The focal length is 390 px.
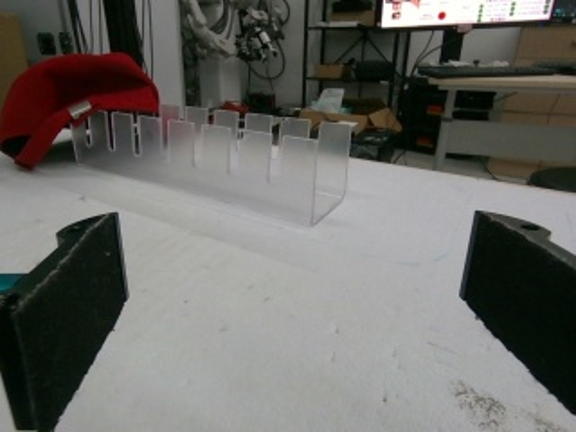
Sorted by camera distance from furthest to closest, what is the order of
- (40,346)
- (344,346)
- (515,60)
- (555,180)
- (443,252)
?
(515,60) → (555,180) → (443,252) → (344,346) → (40,346)

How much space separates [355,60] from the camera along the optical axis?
316.6cm

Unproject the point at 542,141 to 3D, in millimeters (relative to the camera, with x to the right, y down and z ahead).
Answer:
(1026, -303, 1677)

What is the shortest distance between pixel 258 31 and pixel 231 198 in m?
2.969

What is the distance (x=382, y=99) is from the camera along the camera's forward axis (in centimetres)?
298.8

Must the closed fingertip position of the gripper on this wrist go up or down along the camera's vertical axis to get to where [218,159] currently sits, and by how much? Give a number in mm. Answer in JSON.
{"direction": "up", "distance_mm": 53}

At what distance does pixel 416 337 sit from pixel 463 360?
2.2 centimetres

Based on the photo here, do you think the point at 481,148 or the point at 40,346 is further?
the point at 481,148

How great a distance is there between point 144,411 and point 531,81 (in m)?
1.430

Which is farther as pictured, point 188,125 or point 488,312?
point 188,125

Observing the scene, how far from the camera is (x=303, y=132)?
1.131 feet

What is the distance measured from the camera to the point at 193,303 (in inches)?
8.27

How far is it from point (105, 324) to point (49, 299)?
0.083 ft

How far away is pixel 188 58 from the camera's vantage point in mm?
2908

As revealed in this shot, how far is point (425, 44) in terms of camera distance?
112.73 inches

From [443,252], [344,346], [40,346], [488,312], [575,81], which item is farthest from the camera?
[575,81]

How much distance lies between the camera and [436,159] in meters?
1.812

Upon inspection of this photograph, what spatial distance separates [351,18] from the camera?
2.886 meters

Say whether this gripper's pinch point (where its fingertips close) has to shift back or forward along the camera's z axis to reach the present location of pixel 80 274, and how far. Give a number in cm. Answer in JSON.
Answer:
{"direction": "back", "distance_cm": 4.0}

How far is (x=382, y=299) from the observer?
0.726 ft

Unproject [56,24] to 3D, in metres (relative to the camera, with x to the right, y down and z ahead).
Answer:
(-1.161, -0.965, 1.850)

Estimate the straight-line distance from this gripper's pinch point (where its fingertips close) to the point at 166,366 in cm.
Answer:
9.8

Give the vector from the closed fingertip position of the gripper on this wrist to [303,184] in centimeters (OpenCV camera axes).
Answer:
(1.2, -2.9, 17.6)

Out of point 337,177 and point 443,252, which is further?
point 337,177

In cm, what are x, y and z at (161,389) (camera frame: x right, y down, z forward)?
(-5.3, 7.2, 15.8)

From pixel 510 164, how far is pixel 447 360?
266.1cm

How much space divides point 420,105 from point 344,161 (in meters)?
2.634
